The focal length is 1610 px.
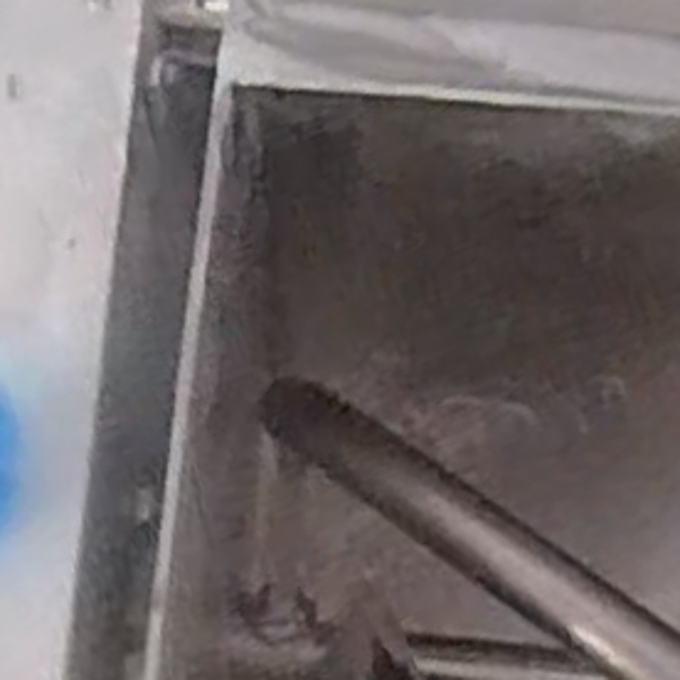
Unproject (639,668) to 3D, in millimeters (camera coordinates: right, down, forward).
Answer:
(111, 122, 604)

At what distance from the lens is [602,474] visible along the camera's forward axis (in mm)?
933

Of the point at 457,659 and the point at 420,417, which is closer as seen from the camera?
the point at 457,659

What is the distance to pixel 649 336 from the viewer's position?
35.02 inches

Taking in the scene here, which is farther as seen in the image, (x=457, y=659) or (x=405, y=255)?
(x=405, y=255)

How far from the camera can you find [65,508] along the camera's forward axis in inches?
20.58

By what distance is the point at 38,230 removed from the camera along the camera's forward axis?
0.54 meters

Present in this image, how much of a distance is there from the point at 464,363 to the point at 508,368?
0.082ft

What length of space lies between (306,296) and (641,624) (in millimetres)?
319

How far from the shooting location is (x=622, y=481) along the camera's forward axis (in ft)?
3.07

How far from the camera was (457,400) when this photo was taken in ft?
2.96

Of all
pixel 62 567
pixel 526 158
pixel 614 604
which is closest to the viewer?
pixel 62 567

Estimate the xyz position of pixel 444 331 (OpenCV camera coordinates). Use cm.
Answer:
(5.7, -0.5, 88.5)

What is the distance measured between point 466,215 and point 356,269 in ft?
0.22

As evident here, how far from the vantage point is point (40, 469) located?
0.53 m

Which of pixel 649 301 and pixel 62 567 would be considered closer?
pixel 62 567

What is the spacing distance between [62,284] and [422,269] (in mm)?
368

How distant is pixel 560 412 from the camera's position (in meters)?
0.90

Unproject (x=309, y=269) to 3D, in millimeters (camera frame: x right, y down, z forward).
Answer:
(-17, -38, 866)

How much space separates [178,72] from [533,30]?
13.2cm

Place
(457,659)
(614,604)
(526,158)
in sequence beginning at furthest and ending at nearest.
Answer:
(526,158) > (457,659) > (614,604)

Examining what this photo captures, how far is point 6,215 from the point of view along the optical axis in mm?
536

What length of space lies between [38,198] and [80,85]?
4.1cm
